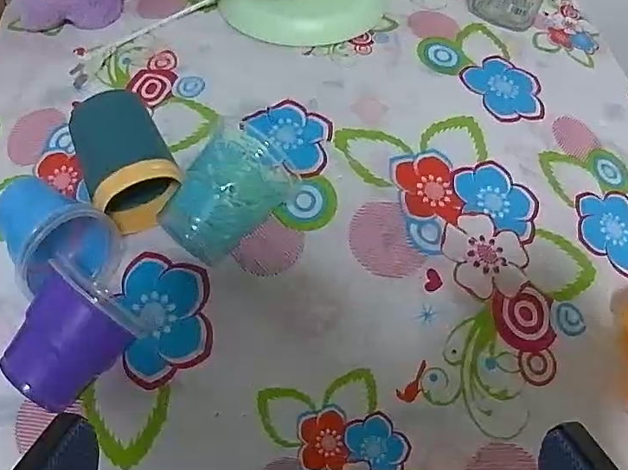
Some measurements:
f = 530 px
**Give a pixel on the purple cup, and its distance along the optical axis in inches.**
column 64, row 346, 11.0 in

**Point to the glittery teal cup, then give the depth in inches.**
column 228, row 204, 13.1 in

